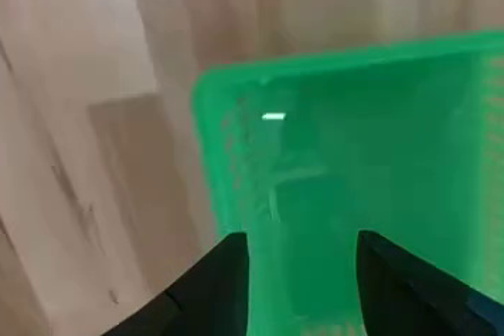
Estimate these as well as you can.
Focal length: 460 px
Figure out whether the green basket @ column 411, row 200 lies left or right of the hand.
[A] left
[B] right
B
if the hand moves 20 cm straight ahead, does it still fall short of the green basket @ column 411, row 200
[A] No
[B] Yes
A
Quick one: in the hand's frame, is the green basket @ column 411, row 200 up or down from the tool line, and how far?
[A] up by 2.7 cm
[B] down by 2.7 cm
B
